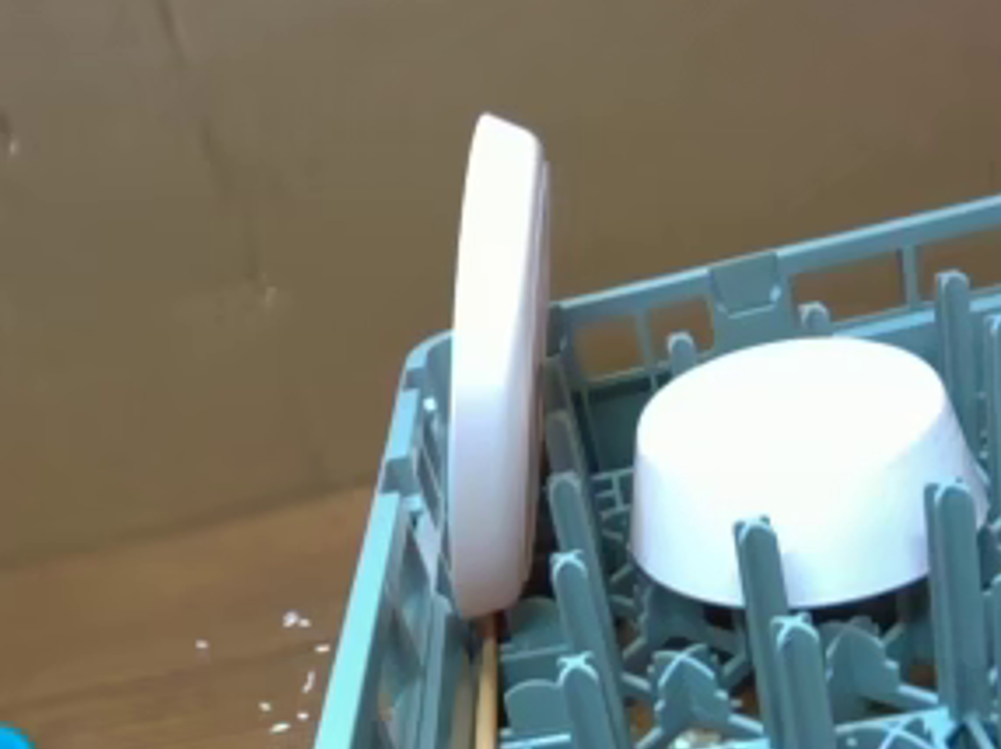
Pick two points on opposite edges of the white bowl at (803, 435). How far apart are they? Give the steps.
True span ≈ 10.4 cm
Edges: (635, 470), (978, 470)
Apparent span = 978 - 635 = 343 px
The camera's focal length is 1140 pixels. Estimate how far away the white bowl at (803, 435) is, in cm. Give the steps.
Depth = focal length * true span / apparent span = 1140 * 10.4 / 343 = 34.6 cm
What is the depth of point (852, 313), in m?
0.494
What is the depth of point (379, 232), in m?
0.578
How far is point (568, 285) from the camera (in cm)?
58.3
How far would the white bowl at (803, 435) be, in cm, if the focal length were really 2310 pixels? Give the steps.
Depth = focal length * true span / apparent span = 2310 * 10.4 / 343 = 70.0 cm
